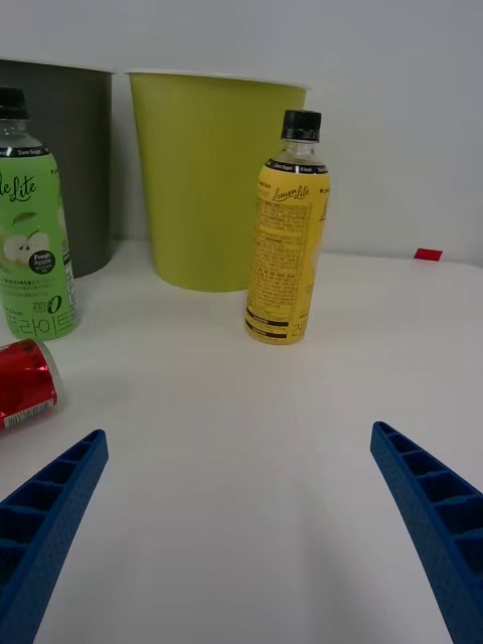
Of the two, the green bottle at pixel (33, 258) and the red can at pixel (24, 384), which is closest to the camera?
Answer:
red can
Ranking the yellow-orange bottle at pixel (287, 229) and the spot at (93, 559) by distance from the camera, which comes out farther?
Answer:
yellow-orange bottle at pixel (287, 229)
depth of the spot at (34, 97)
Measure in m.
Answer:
0.361
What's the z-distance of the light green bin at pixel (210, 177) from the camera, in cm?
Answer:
40.9
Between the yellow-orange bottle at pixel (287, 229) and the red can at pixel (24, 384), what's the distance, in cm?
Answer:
22.8
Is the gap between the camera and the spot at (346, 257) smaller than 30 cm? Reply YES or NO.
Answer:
NO.
